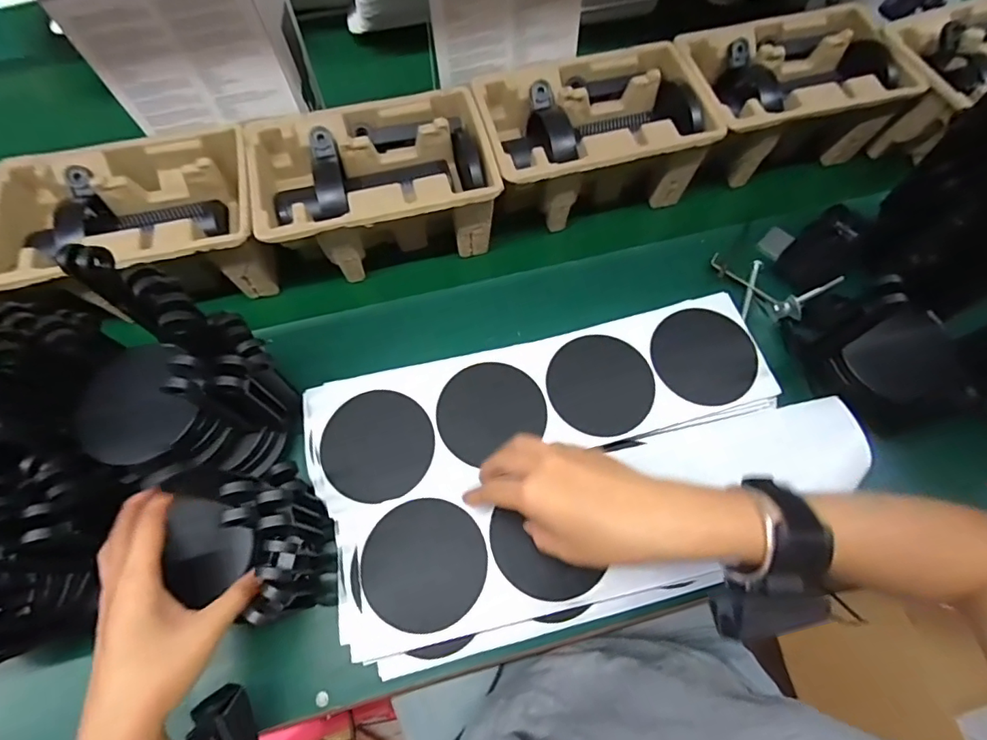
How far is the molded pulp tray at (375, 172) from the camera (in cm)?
52.0
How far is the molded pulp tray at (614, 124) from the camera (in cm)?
54.1
